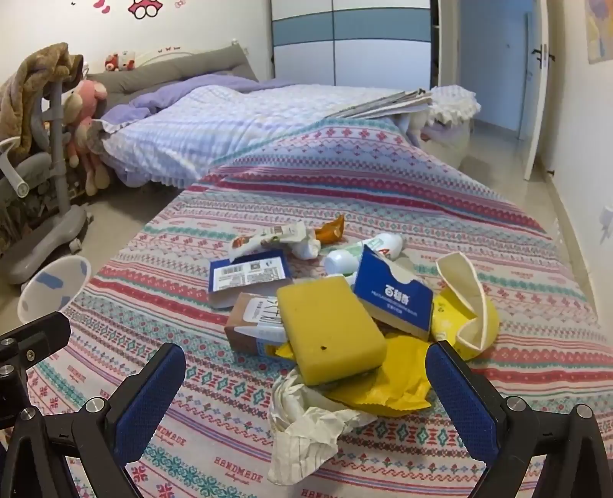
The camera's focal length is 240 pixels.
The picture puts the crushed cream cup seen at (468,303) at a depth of 23 cm.
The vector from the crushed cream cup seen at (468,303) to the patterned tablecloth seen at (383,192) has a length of 29 cm.
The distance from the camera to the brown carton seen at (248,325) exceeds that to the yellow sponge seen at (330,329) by 5 cm.
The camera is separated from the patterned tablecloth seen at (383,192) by 47 cm.
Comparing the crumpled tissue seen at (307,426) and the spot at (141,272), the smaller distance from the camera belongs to the crumpled tissue seen at (307,426).
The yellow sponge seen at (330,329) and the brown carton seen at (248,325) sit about 8 cm from each other.
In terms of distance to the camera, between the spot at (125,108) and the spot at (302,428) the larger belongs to the spot at (125,108).
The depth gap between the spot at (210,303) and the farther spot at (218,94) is 82 cm.
